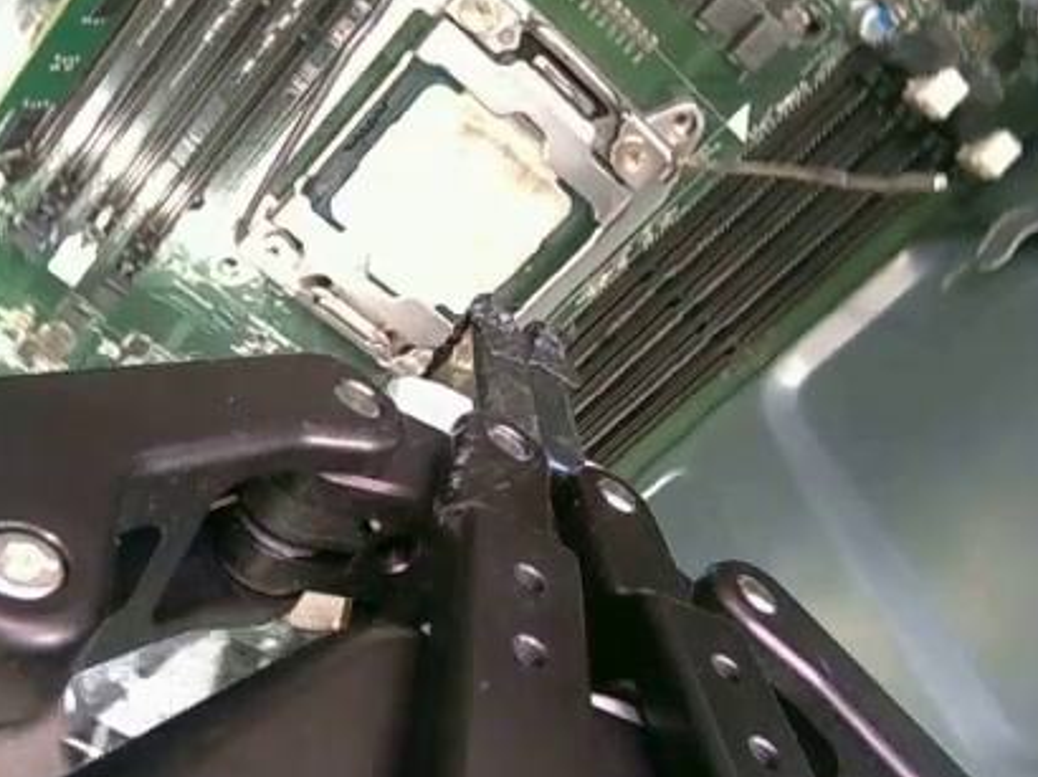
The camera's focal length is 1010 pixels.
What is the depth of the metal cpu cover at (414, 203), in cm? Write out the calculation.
Physical span ≈ 8.2 cm
Edge pixels: (310, 303), (576, 51)
Span in the image = √((576 - 310)² + (303 - 51)²) = 366 px
Depth = focal length × physical span / span in the image = 1010 × 8.2 / 366 = 22.6 cm
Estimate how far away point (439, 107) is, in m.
0.213
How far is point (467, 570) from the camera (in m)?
0.089
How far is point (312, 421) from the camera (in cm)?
10.5
